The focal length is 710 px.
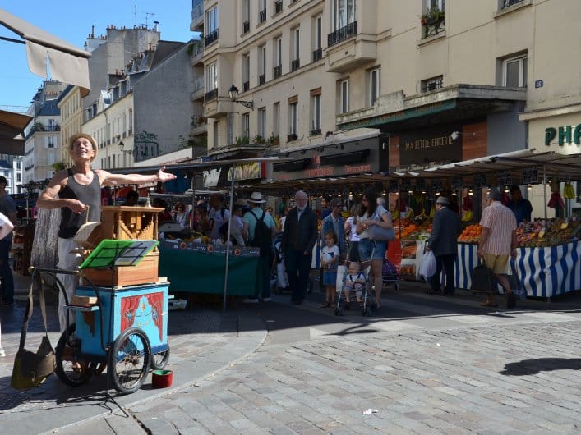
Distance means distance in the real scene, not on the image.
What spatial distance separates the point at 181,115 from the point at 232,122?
56.6 feet

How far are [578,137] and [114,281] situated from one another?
46.4 ft

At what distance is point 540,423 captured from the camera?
16.5ft

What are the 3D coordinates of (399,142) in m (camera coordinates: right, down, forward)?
(3.62, -2.49, 23.63)

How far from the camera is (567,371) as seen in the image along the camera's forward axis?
668 cm

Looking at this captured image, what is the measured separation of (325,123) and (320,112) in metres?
0.85

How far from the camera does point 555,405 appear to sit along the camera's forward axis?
5523mm

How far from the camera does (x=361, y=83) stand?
986 inches

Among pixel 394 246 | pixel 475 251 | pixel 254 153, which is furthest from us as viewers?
pixel 254 153

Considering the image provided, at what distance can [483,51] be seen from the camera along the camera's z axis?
19517 mm

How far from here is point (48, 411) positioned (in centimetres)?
520

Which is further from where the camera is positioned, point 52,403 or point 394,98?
point 394,98

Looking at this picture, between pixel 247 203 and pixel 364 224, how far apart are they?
332cm

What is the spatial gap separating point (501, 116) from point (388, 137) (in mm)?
5600

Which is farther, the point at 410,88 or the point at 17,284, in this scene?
the point at 410,88

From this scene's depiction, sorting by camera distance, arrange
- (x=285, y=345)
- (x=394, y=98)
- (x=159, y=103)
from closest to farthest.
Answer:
1. (x=285, y=345)
2. (x=394, y=98)
3. (x=159, y=103)

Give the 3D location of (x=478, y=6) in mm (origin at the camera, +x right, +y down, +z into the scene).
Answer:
(5174, -5798, 19656)

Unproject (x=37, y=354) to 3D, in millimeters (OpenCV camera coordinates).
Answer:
(-1905, 1036, 5310)

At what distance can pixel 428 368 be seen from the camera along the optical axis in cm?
681

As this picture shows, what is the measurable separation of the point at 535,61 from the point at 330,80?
10.3m

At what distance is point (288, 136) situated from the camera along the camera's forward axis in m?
30.7

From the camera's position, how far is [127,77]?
2206 inches

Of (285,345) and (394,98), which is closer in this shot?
(285,345)
